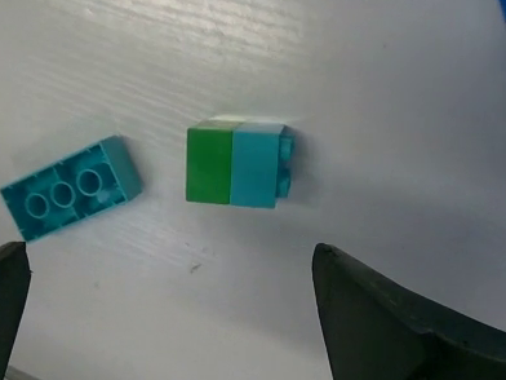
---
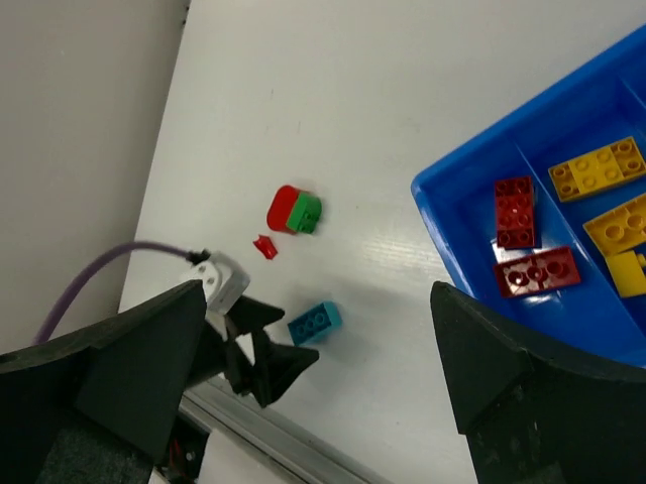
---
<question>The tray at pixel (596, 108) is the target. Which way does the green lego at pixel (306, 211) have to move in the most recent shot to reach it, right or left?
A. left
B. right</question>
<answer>B</answer>
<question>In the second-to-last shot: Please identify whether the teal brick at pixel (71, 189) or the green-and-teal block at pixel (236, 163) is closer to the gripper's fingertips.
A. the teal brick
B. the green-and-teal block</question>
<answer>B</answer>
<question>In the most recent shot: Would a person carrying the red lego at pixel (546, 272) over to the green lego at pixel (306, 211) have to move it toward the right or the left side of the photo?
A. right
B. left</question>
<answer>B</answer>
